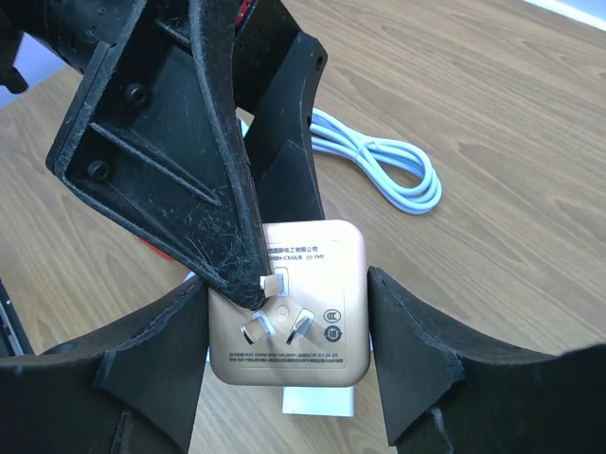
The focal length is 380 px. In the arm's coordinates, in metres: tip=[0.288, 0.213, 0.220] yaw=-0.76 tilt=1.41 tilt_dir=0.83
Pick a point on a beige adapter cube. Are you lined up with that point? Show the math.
Beige adapter cube: at (318, 255)
Going straight down, the gripper lands at: (291, 277)
Offset right in the picture ≈ 0.014 m
Offset up in the picture ≈ -0.002 m
Picture right, in the arm's axes = (cos(yaw), sin(yaw)) = (cos(-0.76), sin(-0.76)) = (0.725, -0.689)
Picture up, in the arm's axes = (-sin(yaw), cos(yaw)) = (0.689, 0.725)
Move = offset right · picture right + offset up · picture up = 0.014 · (0.725, -0.689) + (-0.002) · (0.689, 0.725) = (0.009, -0.011) m
Goal = tip + move = (0.288, 0.213) + (0.009, -0.011) = (0.297, 0.202) m
Length of the move = √(0.009² + (-0.011)²) = 0.014 m
Lined up (within 0.02 m)? 0.014 < 0.02, so yes
